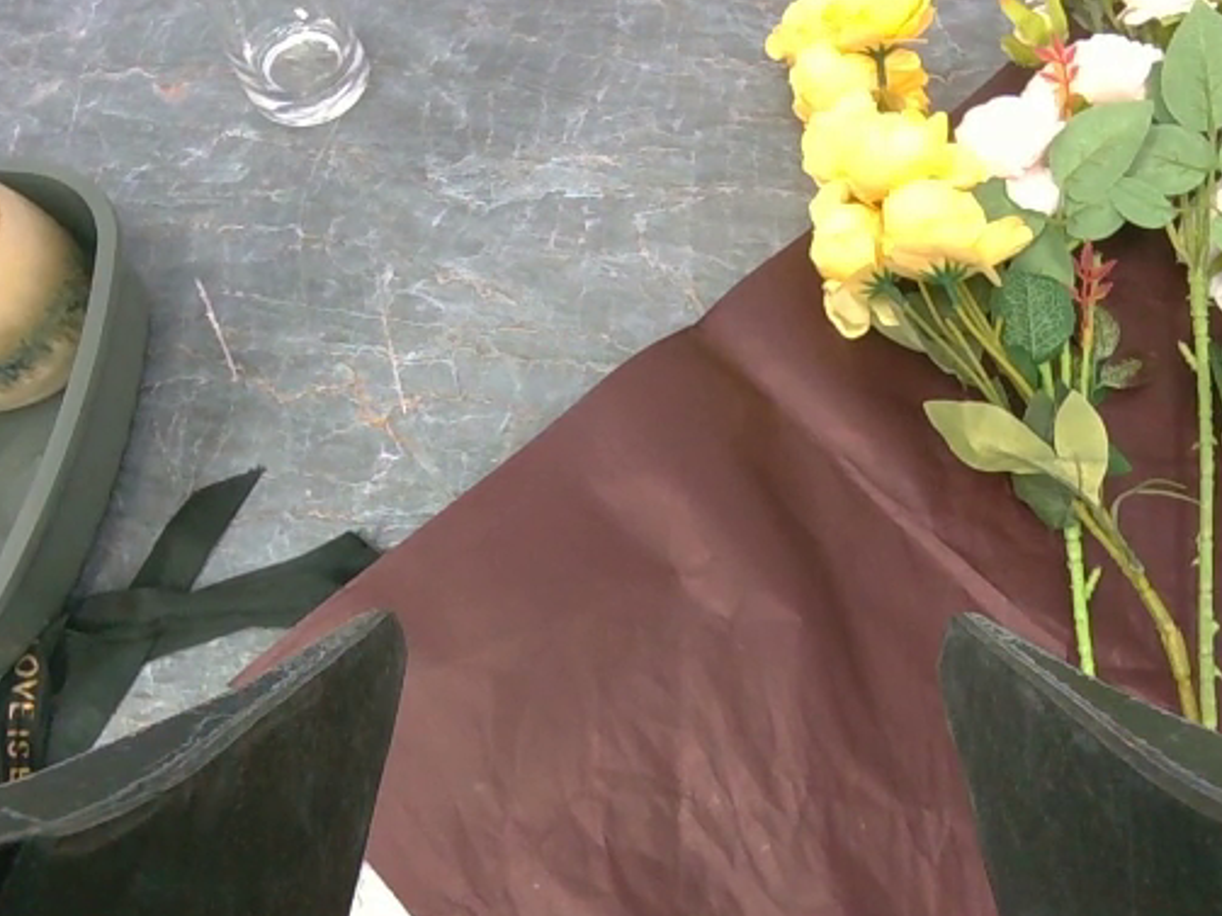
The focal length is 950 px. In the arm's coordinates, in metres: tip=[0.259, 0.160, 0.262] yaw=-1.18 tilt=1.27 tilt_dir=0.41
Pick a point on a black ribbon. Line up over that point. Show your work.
Black ribbon: at (49, 705)
Spot straight below the gripper: (716, 801)
Gap right in the picture ≈ -0.282 m
Gap up in the picture ≈ 0.043 m
Picture right, in the arm's axes = (cos(yaw), sin(yaw)) = (cos(-1.18), sin(-1.18)) = (0.381, -0.925)
Picture up, in the arm's axes = (-sin(yaw), cos(yaw)) = (0.925, 0.381)
Move = gap right * picture right + gap up * picture up = -0.282 * (0.381, -0.925) + 0.043 * (0.925, 0.381) = (-0.068, 0.277) m
Goal = tip + move = (0.259, 0.160) + (-0.068, 0.277) = (0.191, 0.437) m
Distance to move = sqrt((-0.068)^2 + 0.277^2) = 0.285 m
Already lined up (within 0.02 m)? 0.285 >= 0.02, so no
